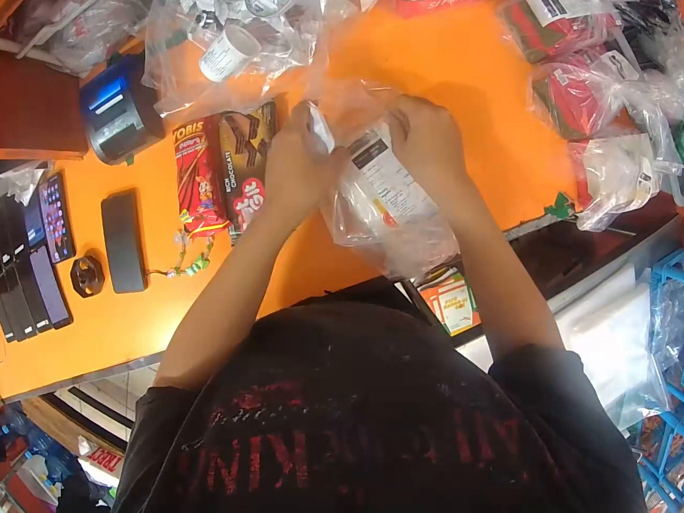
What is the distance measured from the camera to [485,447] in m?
0.161

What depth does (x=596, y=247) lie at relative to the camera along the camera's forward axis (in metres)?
0.802

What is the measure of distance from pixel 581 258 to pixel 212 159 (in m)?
1.001

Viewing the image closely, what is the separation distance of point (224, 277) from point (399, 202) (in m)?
0.215

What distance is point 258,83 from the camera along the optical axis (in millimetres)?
373

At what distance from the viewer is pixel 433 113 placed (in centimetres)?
29.9

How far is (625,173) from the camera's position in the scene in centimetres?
32.6

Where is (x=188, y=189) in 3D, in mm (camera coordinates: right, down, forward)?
(-211, -92, 408)

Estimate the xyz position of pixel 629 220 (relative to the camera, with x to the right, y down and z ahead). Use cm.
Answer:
(88.9, -12.1, 71.6)

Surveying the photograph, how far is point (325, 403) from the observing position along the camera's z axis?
0.191 m

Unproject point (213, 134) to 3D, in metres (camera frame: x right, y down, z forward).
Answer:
(-0.182, -0.171, 0.413)

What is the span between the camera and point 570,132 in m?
0.389

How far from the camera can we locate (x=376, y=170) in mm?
376

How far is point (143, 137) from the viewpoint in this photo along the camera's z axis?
0.400m

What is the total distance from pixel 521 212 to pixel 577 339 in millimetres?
247

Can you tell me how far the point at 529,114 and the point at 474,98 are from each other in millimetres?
92

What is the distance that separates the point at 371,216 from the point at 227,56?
10.26 inches
